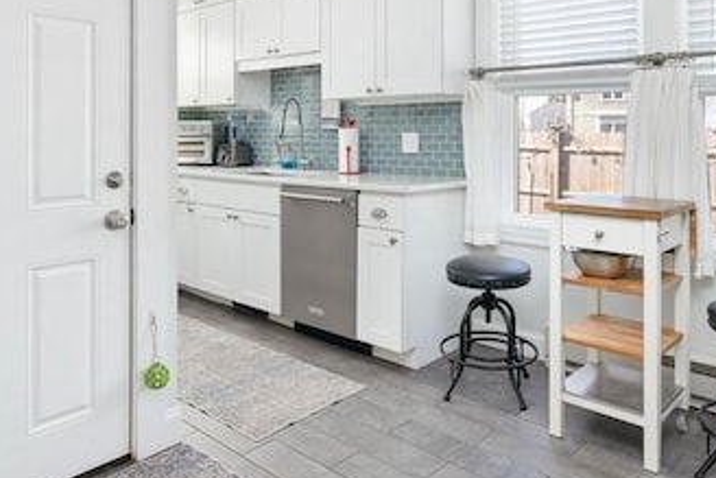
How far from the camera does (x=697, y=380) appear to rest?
277 cm

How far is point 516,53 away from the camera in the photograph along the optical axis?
3.20 meters

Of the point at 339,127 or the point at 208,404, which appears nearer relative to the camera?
the point at 208,404

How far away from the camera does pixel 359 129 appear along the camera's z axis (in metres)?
4.08

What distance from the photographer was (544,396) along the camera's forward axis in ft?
9.62

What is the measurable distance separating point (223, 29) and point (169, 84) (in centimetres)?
237

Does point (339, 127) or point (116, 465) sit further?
point (339, 127)

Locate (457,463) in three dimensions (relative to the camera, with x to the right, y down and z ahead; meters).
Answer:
(0.38, 0.83, 2.40)

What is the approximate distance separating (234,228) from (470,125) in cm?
171

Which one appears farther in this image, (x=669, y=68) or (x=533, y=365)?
(x=533, y=365)

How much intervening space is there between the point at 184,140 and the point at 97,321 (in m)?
2.92

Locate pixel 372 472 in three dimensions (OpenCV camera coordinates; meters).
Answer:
(0.06, 0.84, 2.36)

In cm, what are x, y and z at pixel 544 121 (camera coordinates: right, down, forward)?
(105, -66, 324)

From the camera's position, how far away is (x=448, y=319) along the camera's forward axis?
11.3 ft

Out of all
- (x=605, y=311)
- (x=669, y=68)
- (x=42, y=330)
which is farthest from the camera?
(x=605, y=311)

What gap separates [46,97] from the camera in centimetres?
206

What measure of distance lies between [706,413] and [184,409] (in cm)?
227

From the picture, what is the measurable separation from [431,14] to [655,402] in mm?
2151

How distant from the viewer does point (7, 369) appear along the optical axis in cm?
211

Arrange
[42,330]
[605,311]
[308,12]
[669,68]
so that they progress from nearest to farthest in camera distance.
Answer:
[42,330]
[669,68]
[605,311]
[308,12]

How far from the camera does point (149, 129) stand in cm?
231

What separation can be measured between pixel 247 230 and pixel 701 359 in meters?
2.63

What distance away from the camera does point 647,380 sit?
2.29 meters
